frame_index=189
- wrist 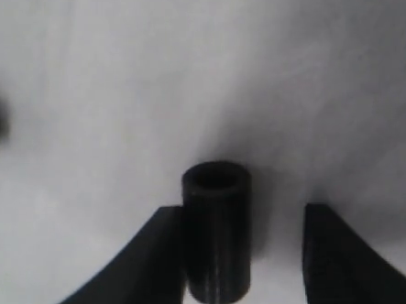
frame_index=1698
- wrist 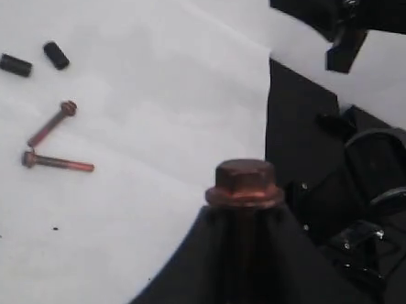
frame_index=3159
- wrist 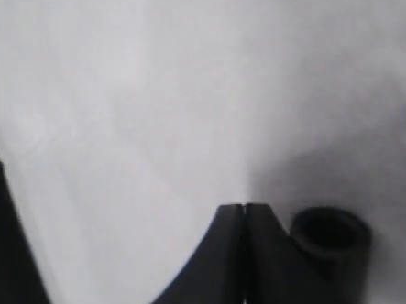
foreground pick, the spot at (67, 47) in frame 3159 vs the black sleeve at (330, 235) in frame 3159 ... the black sleeve at (330, 235) in frame 3159
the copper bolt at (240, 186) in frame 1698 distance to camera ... 11.0 cm
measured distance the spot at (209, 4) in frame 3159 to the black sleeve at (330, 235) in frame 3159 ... 6.6 cm
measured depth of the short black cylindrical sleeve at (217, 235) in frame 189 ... 11.6 cm
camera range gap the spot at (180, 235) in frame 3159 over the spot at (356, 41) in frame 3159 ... 6.5 cm
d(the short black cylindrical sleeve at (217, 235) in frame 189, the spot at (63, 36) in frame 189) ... 7.0 cm
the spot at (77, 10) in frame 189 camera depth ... 12.5 cm
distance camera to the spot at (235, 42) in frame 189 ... 11.6 cm
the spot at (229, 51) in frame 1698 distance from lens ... 81.8 cm
